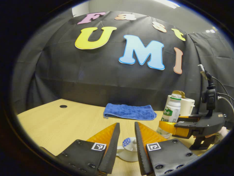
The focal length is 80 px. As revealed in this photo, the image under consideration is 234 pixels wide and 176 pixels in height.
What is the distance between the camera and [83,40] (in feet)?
1.63

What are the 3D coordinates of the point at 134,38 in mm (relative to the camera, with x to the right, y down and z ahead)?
(135, -489, 533)

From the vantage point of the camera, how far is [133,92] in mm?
568

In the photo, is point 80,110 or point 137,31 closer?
point 80,110

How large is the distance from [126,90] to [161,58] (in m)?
0.42

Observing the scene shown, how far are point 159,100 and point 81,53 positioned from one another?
78.6cm

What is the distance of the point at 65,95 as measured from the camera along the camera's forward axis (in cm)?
56.3

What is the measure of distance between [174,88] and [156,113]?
328 mm

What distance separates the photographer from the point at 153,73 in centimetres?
55.1

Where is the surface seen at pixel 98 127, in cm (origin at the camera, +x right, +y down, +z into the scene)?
(-8.9, 20.3, 30.5)

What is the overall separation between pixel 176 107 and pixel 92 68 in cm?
57.5

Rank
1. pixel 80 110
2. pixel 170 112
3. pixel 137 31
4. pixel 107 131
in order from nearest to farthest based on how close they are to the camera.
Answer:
1. pixel 107 131
2. pixel 170 112
3. pixel 80 110
4. pixel 137 31

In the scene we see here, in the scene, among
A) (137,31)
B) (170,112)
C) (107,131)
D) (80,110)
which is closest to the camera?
(107,131)

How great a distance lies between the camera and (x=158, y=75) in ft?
1.81

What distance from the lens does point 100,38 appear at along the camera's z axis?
0.51m

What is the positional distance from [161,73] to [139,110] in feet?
1.27

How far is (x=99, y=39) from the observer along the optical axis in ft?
1.67

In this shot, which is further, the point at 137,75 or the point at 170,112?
the point at 137,75

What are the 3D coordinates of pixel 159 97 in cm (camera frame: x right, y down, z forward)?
(34.7, 9.1, 56.8)

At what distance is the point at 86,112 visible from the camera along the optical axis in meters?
0.45

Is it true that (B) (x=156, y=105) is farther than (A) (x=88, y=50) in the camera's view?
Yes

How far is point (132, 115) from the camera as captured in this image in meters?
0.44

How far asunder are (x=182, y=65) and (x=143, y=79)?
1.615 feet
